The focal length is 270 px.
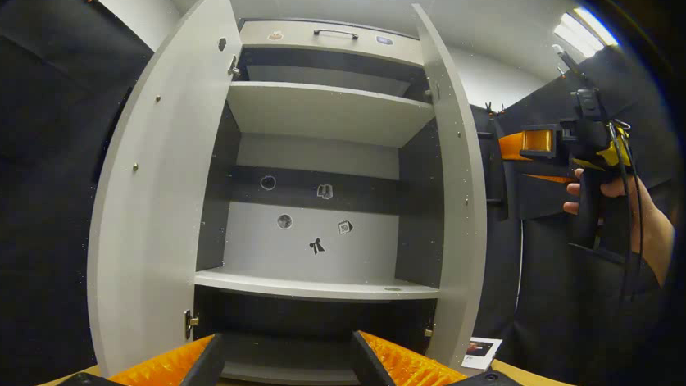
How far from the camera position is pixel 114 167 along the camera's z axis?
150 millimetres

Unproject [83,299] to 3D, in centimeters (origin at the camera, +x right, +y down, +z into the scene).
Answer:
(-79.1, 36.0, 43.9)

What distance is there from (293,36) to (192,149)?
1.478 feet

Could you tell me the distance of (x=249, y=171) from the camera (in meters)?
0.668

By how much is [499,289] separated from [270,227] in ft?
3.561

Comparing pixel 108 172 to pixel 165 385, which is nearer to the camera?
pixel 165 385

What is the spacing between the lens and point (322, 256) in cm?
65.7

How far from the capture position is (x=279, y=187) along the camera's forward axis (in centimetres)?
67.5

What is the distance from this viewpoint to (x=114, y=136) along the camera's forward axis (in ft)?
0.511

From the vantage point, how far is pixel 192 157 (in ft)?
1.082

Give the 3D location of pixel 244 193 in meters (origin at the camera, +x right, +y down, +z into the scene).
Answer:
(-0.256, -0.001, 0.651)

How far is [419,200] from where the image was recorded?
610mm

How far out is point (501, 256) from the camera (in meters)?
1.031

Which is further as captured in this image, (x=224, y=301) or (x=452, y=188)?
(x=224, y=301)

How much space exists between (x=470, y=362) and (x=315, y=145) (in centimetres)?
82.3

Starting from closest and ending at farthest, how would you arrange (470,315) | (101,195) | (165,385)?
(165,385), (101,195), (470,315)

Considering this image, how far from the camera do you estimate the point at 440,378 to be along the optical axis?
3.23 inches

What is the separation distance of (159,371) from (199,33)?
1.443 ft

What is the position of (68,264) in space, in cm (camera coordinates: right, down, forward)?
(-80.5, 21.8, 42.3)

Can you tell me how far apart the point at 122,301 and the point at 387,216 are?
653 millimetres

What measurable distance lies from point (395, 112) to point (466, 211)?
31.3cm

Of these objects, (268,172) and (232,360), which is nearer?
(232,360)

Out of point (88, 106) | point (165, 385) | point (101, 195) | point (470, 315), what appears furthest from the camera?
point (88, 106)
